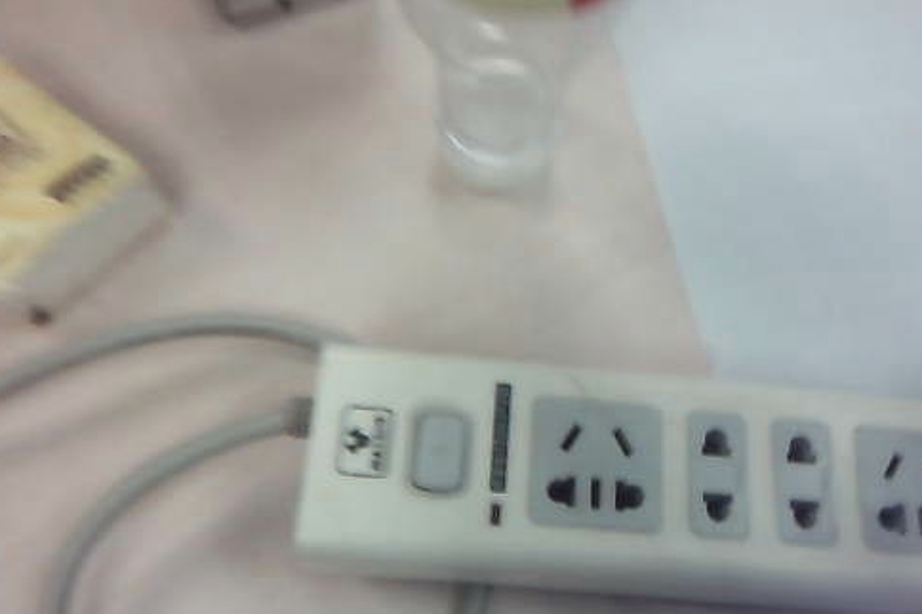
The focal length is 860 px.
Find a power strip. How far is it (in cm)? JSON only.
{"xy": [675, 485], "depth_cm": 22.2}
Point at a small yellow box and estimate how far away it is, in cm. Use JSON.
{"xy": [14, 168], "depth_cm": 24.5}
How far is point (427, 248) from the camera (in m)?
0.281
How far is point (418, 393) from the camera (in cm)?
22.1
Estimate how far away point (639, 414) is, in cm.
22.7
